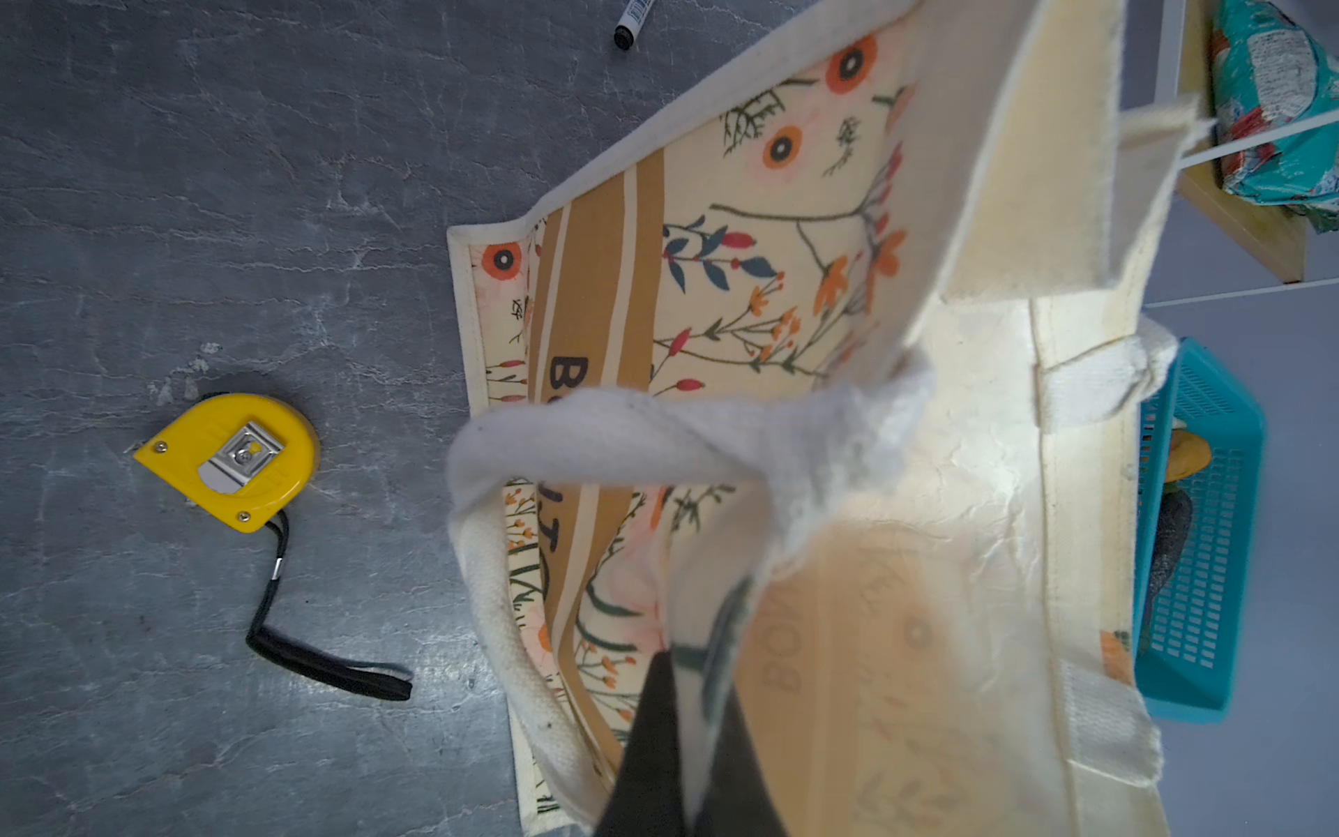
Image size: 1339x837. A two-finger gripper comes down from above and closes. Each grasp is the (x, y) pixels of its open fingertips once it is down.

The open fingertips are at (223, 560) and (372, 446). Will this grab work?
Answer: No

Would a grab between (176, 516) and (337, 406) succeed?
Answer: Yes

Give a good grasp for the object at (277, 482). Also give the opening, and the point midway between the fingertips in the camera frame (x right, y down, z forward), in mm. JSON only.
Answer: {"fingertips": [[186, 511], [318, 396]], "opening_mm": 77, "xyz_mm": [-220, 19, 245]}

